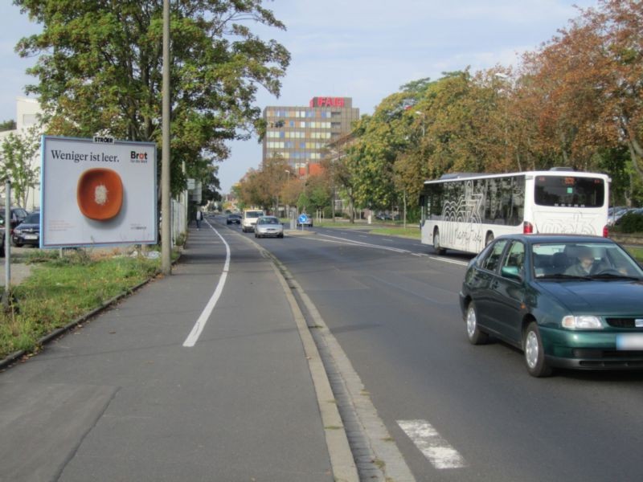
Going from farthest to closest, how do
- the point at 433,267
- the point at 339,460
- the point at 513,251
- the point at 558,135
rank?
the point at 558,135 → the point at 433,267 → the point at 513,251 → the point at 339,460

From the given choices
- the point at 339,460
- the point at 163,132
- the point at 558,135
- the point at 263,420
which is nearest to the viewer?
the point at 339,460

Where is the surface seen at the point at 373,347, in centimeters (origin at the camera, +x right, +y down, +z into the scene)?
(69, 142, 902)

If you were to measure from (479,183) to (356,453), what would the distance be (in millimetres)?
20883

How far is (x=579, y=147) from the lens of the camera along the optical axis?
28.9 m

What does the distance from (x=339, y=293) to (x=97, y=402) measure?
379 inches

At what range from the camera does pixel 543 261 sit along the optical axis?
774cm

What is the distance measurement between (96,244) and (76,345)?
10094 millimetres

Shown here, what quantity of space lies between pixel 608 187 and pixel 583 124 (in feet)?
22.1

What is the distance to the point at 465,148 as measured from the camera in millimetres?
41094

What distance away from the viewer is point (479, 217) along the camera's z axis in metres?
24.4

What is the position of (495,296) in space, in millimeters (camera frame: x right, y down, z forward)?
(2097, 673, 8164)

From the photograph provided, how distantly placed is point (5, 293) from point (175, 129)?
12260mm

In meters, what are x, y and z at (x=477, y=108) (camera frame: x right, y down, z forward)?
(9.21, -7.79, 39.94)

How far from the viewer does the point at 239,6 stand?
76.1ft

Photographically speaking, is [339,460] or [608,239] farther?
[608,239]

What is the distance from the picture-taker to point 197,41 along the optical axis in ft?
72.0

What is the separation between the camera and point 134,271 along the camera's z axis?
16922 millimetres

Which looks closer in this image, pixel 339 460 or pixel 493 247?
pixel 339 460

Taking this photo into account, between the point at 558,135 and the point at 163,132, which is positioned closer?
the point at 163,132

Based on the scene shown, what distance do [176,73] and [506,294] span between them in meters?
16.6

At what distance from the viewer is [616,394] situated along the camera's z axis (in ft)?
21.4

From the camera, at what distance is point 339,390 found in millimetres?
6824
